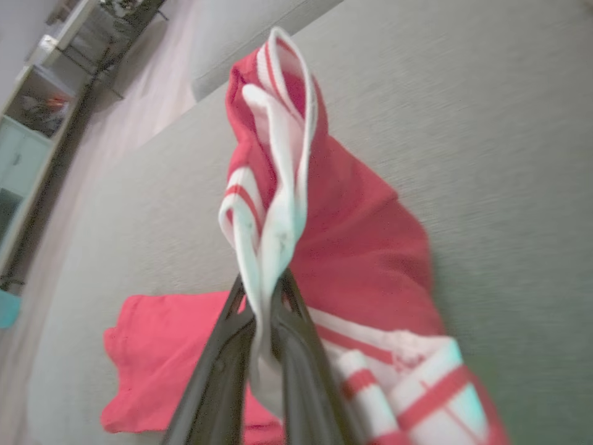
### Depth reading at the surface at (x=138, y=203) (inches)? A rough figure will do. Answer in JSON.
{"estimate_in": 16}

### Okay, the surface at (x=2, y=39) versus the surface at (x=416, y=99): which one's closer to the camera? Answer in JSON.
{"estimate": "surface at (x=416, y=99)"}

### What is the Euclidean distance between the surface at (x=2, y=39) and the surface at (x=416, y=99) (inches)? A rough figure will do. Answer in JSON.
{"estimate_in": 130}

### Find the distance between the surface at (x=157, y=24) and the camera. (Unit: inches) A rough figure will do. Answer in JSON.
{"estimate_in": 93}

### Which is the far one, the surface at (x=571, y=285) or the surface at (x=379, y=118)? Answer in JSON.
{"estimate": "surface at (x=379, y=118)"}

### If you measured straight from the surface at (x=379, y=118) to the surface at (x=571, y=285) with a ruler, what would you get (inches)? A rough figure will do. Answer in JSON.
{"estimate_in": 6}

